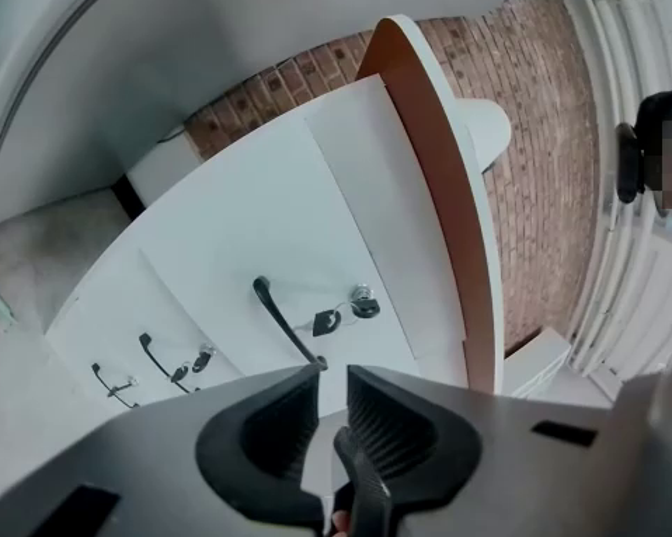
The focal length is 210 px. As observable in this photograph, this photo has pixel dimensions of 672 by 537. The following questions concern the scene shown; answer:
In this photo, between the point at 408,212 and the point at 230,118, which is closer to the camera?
the point at 408,212

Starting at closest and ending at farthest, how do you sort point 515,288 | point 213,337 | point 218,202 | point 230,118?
1. point 218,202
2. point 213,337
3. point 230,118
4. point 515,288

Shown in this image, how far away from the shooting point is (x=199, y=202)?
0.468 feet

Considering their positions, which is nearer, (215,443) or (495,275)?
(215,443)

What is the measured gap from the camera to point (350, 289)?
0.179 meters

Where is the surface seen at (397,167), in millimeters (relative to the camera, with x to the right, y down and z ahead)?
(55, -90, 174)

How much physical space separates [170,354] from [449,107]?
367 millimetres

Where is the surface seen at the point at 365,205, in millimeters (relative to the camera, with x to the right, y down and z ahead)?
(26, -57, 184)

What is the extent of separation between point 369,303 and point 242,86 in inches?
30.12

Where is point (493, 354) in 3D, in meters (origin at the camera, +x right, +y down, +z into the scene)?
(0.175, 0.097, 0.198)

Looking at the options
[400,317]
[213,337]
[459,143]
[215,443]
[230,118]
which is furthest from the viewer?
[230,118]

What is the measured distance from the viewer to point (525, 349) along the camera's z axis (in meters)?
1.337

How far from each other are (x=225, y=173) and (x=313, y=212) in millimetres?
73

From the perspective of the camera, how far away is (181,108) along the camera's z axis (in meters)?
0.411

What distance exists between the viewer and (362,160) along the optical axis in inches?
6.68

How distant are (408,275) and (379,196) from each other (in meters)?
0.086

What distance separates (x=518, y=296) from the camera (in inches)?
45.04

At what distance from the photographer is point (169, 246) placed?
152mm

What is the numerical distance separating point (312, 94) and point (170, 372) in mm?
782

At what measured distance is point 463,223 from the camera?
0.159 metres

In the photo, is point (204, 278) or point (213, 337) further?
point (213, 337)

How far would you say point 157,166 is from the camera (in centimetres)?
53.5

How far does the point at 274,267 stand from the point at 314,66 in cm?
72.8
